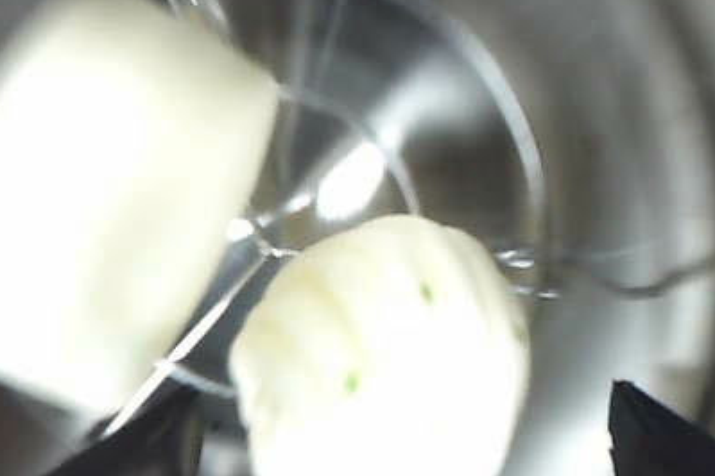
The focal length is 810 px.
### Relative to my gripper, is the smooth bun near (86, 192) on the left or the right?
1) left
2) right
1) left

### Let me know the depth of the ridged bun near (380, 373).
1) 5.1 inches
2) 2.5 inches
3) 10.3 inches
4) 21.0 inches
1) 5.1 inches

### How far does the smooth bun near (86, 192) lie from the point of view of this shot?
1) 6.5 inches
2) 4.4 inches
2) 4.4 inches

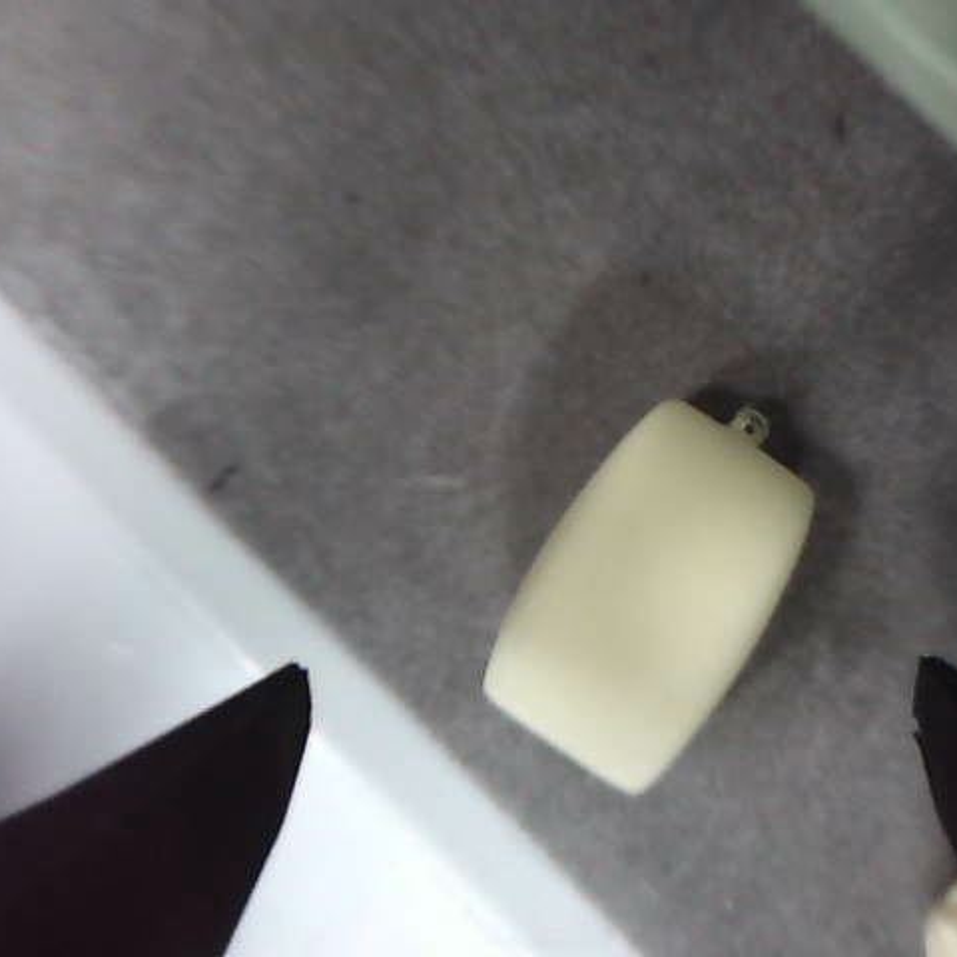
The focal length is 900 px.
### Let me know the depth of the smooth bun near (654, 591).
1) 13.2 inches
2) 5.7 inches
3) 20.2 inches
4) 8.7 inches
2) 5.7 inches

